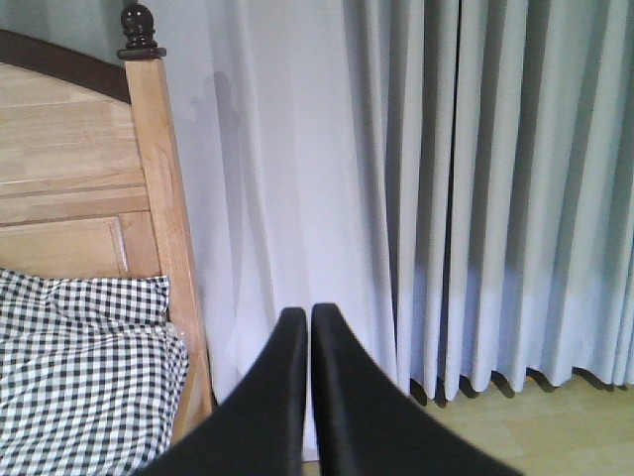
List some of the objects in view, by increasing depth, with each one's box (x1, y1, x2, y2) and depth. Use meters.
- checkered bedsheet: [0, 269, 187, 476]; 0.846 m
- wooden bed: [0, 6, 212, 441]; 0.987 m
- white curtain: [147, 0, 634, 400]; 1.243 m

